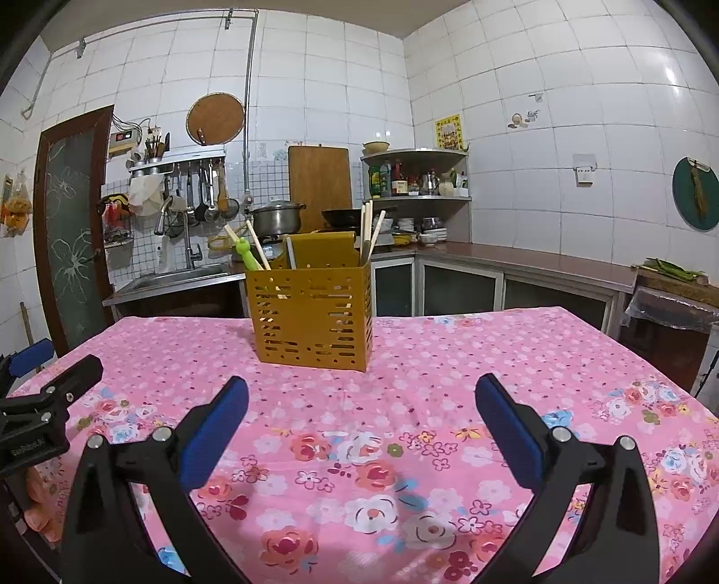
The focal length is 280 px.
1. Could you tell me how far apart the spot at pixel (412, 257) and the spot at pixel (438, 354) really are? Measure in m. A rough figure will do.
Approx. 1.16 metres
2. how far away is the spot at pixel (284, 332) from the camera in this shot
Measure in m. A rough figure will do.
Approx. 0.35 metres
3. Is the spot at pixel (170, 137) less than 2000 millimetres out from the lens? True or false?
True
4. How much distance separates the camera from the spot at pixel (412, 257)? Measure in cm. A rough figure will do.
Approx. 147 centimetres
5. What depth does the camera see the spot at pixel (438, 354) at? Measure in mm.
Approx. 366 millimetres
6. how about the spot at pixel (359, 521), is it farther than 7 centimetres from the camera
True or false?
True
